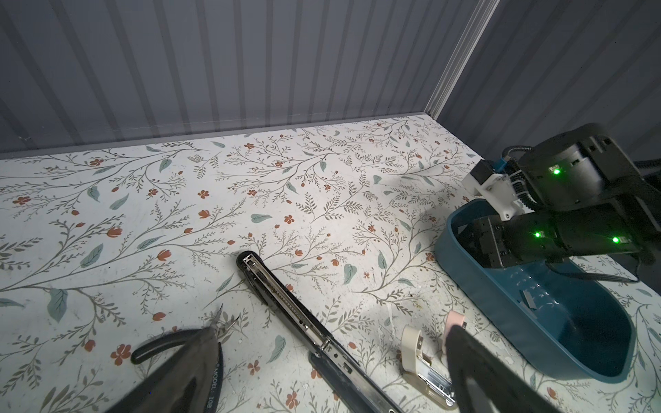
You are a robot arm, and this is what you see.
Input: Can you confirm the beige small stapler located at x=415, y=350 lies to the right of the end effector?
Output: Yes.
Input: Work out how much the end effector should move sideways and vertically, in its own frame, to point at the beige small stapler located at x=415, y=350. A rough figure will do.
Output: To line the gripper up with the beige small stapler located at x=415, y=350 in its own frame, it should move 8 cm to the right and 13 cm down.
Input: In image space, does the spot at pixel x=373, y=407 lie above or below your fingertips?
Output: In the photo, the spot at pixel x=373, y=407 is below the fingertips.
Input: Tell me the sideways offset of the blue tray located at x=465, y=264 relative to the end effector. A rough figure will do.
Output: Should be 20 cm to the right.
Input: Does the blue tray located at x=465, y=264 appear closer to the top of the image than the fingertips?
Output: Yes.
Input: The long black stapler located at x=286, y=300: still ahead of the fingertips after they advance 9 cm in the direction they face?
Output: Yes.
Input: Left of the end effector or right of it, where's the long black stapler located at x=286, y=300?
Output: Left, I think.
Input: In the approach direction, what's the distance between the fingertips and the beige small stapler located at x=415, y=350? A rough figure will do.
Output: The beige small stapler located at x=415, y=350 is 8 cm ahead.
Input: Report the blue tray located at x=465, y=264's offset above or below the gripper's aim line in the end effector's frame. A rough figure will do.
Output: The up/down move of the end effector in its own frame that lines it up with the blue tray located at x=465, y=264 is 13 cm down.
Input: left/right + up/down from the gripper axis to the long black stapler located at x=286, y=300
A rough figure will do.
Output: The alignment correction needed for the long black stapler located at x=286, y=300 in the gripper's own frame is 5 cm to the left and 13 cm down.
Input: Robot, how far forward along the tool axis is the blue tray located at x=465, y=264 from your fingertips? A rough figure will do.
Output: The blue tray located at x=465, y=264 is 20 cm ahead.
